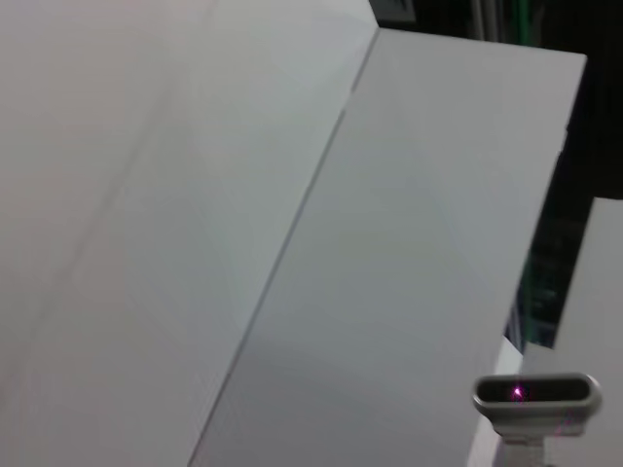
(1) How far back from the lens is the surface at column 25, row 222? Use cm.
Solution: That's 58.9 centimeters.
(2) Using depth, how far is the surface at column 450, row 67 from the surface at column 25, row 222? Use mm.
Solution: Approximately 811 millimeters.
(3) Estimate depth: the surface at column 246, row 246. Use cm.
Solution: 91.2 centimeters from the camera.
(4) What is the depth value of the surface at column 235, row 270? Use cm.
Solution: 89.6 centimeters, roughly.
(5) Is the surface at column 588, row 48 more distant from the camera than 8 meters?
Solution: no
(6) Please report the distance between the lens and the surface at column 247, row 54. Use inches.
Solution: Roughly 33.4 inches from the viewpoint.
